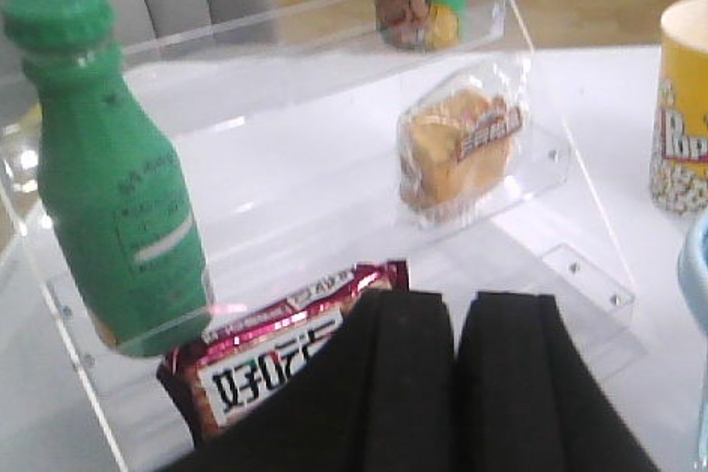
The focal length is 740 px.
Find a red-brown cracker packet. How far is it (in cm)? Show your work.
Pixel: (215, 376)
Edge pixels: (174, 404), (406, 271)
Size in pixels = sqrt((406 - 174)^2 + (404 - 271)^2) = 267 px
Actual size ≈ 14.2 cm
Depth = focal length * actual size / size in pixels = 740 * 14.2 / 267 = 39.4 cm
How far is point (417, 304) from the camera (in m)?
0.11
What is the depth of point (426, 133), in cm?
46.7
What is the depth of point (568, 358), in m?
0.10
